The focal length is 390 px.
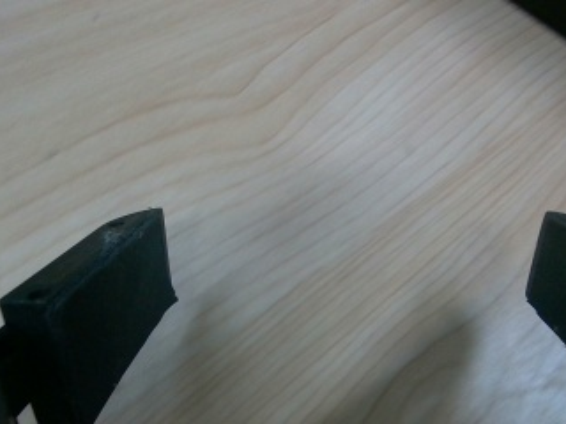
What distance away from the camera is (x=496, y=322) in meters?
0.11

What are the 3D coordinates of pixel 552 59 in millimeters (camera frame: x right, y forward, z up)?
(113, 151, 64)

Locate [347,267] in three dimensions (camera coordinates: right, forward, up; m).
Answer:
(0.020, 0.115, -0.017)

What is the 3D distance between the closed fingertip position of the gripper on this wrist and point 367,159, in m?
0.03

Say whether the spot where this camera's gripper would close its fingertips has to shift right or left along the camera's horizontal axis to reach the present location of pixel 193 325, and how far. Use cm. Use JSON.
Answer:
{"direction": "left", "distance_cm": 4.4}

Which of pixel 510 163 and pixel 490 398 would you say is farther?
pixel 510 163

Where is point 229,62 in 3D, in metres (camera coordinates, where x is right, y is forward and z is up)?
(-0.021, 0.154, 0.059)

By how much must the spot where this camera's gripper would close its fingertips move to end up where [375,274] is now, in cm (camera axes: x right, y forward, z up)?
(0.9, 0.2, -1.1)

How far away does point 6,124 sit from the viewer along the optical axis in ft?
0.47

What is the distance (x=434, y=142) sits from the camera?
134mm

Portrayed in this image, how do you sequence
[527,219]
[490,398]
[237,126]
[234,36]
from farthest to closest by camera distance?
1. [234,36]
2. [237,126]
3. [527,219]
4. [490,398]

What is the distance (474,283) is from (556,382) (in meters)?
0.03

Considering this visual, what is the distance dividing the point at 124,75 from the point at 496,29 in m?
0.16

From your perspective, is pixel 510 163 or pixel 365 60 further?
pixel 365 60

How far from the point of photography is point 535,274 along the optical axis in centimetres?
8.3

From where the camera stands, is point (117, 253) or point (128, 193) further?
point (128, 193)

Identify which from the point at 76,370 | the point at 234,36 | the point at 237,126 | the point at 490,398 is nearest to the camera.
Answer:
the point at 76,370

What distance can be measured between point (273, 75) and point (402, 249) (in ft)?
0.28

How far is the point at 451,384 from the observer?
3.93 inches

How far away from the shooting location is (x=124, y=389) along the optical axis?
104mm

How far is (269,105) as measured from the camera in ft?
0.47

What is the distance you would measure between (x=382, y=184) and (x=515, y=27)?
0.342ft

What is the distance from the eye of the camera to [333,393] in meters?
0.10

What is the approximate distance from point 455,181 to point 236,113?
0.08 m

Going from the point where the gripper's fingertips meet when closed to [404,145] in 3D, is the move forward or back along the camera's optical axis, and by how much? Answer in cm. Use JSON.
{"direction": "forward", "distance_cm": 2.2}

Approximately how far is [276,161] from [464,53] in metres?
0.09

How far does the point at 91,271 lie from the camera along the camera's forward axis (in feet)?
0.22
